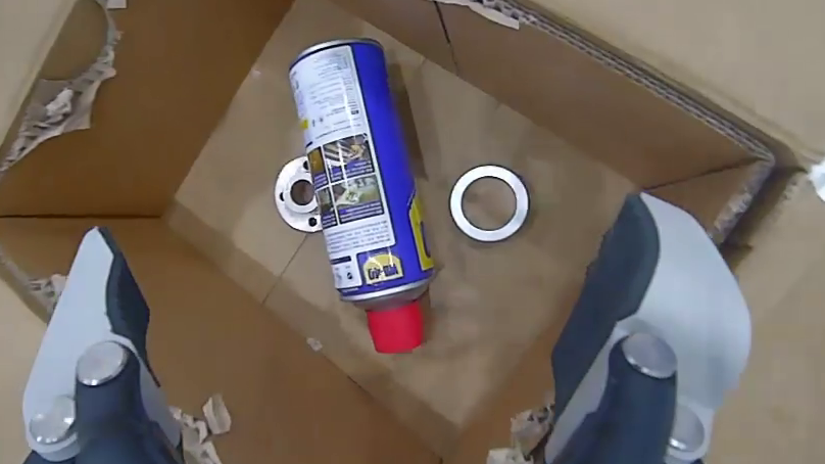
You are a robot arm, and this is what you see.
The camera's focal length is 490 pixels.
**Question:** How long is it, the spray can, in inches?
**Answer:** approximately 7.7 inches

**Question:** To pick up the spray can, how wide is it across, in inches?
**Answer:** approximately 2.3 inches

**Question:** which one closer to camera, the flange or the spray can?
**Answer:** the spray can

